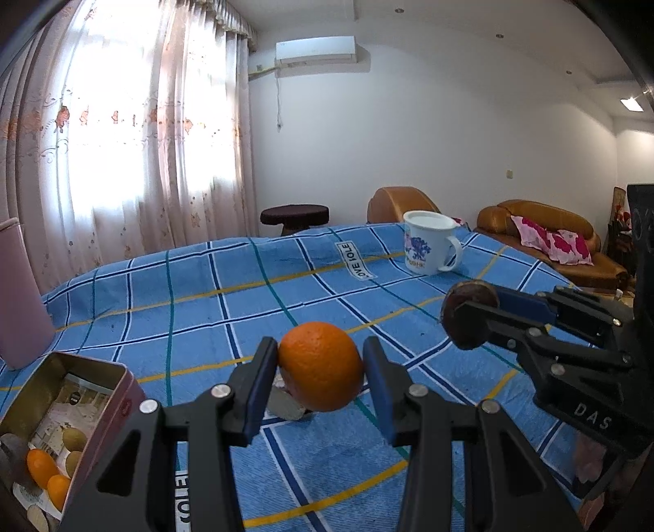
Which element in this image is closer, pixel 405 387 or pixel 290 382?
pixel 405 387

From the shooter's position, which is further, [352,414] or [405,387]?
[352,414]

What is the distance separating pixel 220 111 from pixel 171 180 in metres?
0.889

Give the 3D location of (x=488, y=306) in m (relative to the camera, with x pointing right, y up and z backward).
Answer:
(0.096, -0.015, -0.118)

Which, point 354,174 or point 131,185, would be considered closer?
point 131,185

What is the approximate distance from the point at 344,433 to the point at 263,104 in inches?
109.50

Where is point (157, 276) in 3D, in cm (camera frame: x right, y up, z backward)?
(-26.2, 0.5, -34.4)

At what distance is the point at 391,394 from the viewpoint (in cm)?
7.6

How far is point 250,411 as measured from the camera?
7.1 cm

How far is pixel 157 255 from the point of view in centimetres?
37.0

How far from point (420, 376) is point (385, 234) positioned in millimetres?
335

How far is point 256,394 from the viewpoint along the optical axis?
0.079 metres

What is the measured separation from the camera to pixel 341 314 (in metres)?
0.310

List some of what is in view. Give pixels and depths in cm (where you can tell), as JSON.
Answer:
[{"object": "fruit", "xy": [467, 293], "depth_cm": 12.3}, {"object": "open pink tin", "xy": [108, 405]}, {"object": "dark stool", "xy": [295, 216], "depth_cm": 201.4}]

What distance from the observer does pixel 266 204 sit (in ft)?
8.200

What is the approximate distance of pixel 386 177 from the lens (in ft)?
7.498

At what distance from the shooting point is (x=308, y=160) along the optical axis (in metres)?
2.301

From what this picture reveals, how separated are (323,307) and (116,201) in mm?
1195
